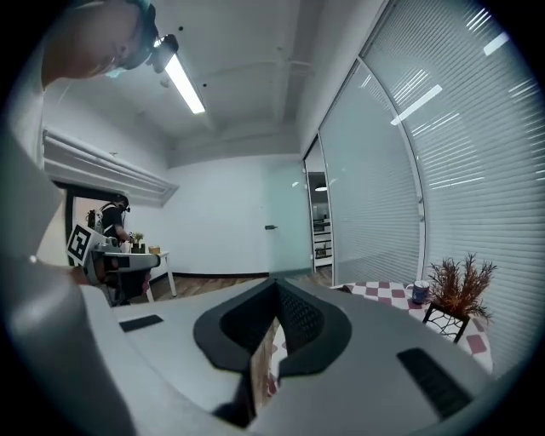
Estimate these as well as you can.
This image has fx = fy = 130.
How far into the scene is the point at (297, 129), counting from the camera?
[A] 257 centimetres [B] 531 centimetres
[A] 257 centimetres

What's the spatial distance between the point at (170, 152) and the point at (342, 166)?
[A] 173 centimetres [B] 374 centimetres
[B] 374 centimetres

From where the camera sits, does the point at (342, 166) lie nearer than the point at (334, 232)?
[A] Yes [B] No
[A] Yes

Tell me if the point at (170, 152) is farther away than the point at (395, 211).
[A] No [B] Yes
[B] Yes

